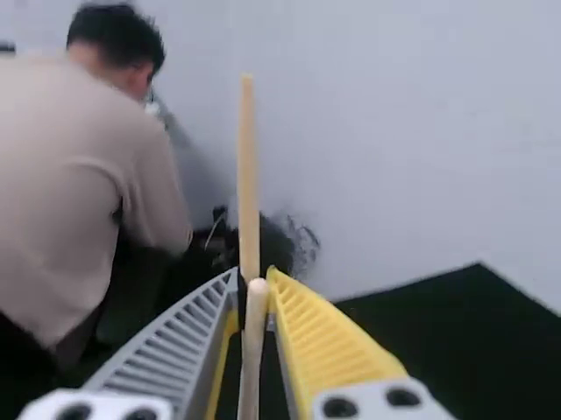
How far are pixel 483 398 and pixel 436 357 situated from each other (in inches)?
2.60

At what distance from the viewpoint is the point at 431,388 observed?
1.529ft

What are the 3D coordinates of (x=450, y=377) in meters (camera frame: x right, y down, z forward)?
(0.205, 0.199, 0.479)

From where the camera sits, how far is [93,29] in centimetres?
66.2

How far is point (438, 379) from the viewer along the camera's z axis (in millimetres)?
476

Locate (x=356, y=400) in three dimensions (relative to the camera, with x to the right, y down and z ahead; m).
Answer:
(0.014, 0.035, 0.073)

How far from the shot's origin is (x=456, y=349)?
0.513 m

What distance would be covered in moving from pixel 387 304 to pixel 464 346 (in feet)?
0.355

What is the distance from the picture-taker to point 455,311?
568mm

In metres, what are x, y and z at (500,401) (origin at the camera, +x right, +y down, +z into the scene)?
(0.254, 0.218, 0.457)

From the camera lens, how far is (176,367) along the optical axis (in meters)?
0.086

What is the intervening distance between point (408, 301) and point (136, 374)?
0.552m

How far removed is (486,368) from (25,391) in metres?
0.535

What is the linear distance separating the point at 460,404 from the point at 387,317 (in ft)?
0.446

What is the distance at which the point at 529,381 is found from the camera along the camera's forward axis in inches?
18.95

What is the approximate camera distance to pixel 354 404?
73 millimetres

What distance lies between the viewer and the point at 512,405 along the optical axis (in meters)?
0.453
